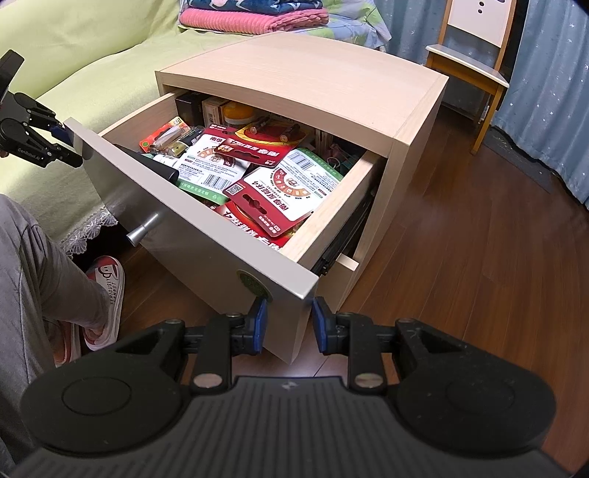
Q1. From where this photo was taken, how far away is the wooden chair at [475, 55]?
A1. roughly 1011mm

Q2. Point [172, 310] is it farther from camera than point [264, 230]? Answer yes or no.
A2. yes

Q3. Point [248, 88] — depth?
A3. roughly 283mm

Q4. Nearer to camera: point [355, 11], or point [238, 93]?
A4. point [238, 93]

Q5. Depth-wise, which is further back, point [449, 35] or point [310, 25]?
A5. point [449, 35]

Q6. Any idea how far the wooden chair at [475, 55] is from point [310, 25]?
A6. roughly 931mm

